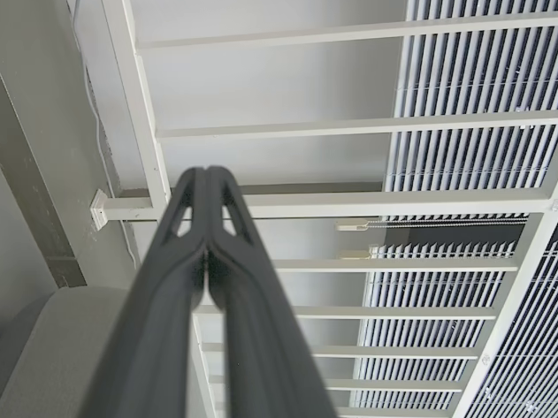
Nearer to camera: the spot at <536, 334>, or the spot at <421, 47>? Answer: spot at <421, 47>
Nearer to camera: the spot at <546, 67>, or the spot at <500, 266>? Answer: spot at <546, 67>
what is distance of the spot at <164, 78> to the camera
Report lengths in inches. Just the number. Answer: 39.9
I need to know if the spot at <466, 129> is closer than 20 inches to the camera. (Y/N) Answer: N
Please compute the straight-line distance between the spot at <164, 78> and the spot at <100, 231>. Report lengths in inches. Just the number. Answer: 16.1
